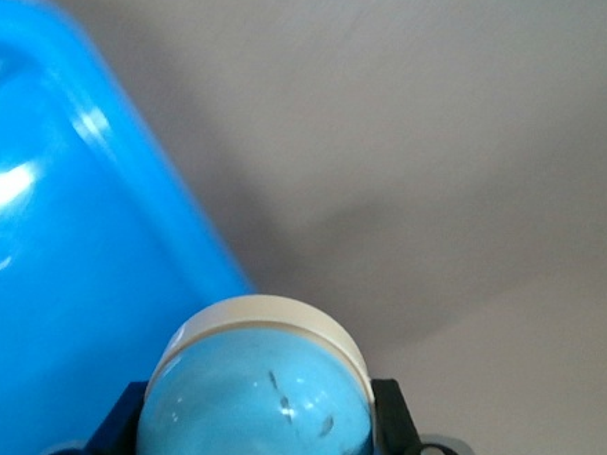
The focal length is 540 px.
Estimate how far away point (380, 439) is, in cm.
12.8
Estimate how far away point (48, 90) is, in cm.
20.2
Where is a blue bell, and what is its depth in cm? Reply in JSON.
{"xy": [260, 426], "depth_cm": 11.2}
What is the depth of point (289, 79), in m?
0.210
